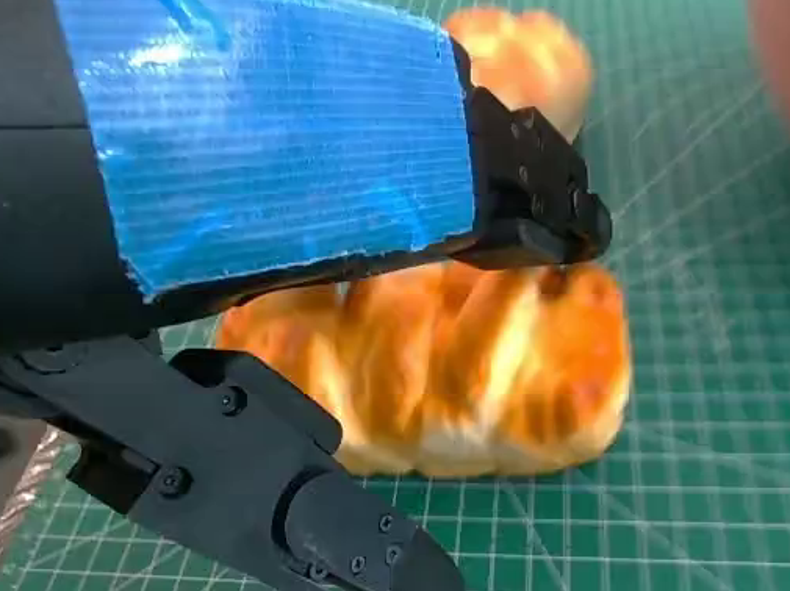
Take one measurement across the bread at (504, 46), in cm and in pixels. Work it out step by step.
True span ~ 5.9 cm
Edge pixels: (451, 17), (589, 94)
Span in the image = sqrt((589 - 451)**2 + (94 - 17)**2) = 158 px
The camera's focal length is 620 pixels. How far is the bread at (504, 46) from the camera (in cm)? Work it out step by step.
Distance = focal length * true span / span in the image = 620 * 5.9 / 158 = 23.2 cm
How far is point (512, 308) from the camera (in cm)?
14.2
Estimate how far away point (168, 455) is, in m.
0.074
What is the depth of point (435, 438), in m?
0.143
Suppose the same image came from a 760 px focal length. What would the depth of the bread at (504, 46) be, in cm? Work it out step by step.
Distance = focal length * true span / span in the image = 760 * 5.9 / 158 = 28.4 cm
